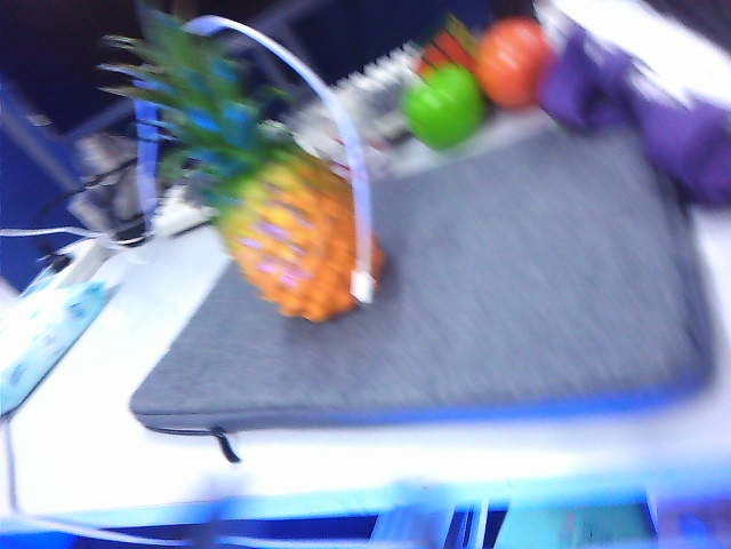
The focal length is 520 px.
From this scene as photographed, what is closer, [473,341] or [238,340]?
[473,341]

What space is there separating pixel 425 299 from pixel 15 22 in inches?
24.63

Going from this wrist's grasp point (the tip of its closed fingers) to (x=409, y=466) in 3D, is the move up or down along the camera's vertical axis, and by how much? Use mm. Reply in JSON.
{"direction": "down", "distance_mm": 66}

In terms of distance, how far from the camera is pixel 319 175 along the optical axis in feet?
1.164

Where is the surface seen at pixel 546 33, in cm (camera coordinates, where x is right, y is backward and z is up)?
(15.7, -46.9, 21.5)

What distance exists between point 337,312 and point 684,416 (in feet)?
0.748

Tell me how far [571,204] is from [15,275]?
868 millimetres

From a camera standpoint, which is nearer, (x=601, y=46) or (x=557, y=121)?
(x=601, y=46)

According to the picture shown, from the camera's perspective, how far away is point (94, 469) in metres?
0.424

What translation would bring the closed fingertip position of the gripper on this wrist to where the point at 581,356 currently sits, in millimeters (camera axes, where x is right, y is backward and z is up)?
(109, -153, -3)

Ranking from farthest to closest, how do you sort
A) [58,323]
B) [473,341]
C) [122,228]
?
1. [122,228]
2. [58,323]
3. [473,341]

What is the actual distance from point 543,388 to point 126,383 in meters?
0.414

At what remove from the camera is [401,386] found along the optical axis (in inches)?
11.65

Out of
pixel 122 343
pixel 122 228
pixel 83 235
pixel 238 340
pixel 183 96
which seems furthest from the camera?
pixel 83 235

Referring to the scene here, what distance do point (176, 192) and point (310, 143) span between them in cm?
26.8

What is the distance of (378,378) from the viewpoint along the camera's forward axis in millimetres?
311

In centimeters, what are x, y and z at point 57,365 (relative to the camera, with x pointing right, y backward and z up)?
(-37.6, -62.4, -11.1)

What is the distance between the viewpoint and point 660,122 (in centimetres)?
28.7

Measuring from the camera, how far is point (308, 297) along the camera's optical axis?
1.208 feet

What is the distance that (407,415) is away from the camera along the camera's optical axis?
0.285 metres

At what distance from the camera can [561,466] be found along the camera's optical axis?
0.782 ft

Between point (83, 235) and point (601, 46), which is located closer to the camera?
point (601, 46)

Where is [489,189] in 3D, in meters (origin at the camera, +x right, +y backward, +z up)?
(0.092, -0.408, 0.065)

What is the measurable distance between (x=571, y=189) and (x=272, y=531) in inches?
11.13

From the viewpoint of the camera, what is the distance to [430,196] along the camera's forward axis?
1.466 ft

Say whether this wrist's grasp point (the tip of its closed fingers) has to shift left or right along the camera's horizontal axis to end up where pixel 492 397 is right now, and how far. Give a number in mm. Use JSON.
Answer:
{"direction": "right", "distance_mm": 69}

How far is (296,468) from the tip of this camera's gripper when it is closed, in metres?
0.238
